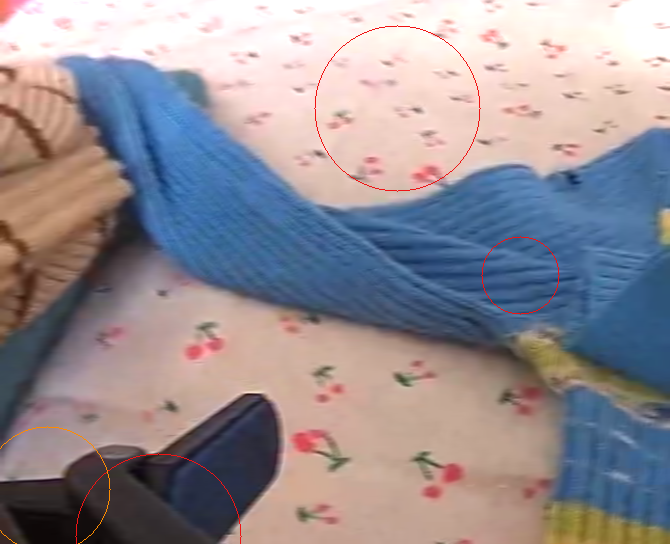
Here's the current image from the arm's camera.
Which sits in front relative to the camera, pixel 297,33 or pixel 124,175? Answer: Looking at pixel 297,33 and pixel 124,175, what sits nearer the lens is pixel 124,175.
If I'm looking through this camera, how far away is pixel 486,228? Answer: From the lens, pixel 486,228 is about 28.6 centimetres away.
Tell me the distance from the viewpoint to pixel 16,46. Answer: In this image, the depth of pixel 16,46 is roughly 49.4 centimetres.
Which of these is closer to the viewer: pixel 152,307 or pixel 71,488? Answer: Of the two, pixel 152,307 and pixel 71,488, the one nearest the camera is pixel 71,488.
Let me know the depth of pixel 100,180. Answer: Pixel 100,180 sits 27.1 centimetres from the camera.
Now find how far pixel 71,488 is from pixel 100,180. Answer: The distance from pixel 100,180 to pixel 71,488 is 19.5 centimetres.
